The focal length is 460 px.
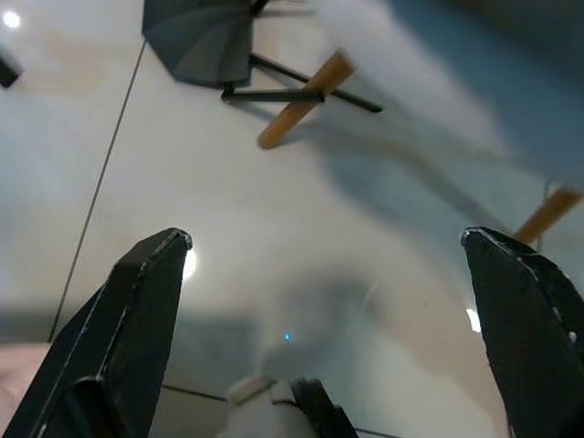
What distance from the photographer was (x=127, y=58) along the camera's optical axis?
2.241 feet

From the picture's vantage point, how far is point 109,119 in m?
0.663

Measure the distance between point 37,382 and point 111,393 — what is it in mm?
10

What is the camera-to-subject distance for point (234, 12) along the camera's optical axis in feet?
2.257

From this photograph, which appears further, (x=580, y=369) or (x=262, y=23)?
(x=262, y=23)

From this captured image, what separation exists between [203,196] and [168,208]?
5.1 cm

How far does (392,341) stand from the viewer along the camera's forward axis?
0.642 m

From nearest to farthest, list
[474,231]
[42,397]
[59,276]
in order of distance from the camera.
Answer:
[42,397]
[474,231]
[59,276]

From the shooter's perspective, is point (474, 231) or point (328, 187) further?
point (328, 187)

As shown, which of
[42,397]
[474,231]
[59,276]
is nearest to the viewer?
[42,397]

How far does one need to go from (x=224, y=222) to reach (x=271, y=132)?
14.4 cm

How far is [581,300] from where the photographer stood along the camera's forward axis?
0.079 meters

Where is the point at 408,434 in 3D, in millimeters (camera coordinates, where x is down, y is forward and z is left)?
(284, 619, -153)

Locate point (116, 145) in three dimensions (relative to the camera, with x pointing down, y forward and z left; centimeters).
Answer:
(-10.7, 65.8, 25.2)

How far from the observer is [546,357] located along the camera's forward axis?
77mm

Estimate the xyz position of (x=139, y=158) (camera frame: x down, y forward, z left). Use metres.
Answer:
(-0.087, 0.657, 0.219)

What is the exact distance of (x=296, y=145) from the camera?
692 millimetres

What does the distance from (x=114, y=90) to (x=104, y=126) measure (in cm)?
5.8

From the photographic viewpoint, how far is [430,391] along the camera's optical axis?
63.3 cm

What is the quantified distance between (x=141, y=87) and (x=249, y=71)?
0.530ft

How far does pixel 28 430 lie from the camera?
62mm

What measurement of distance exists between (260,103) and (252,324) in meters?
0.326

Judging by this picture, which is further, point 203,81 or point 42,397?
point 203,81
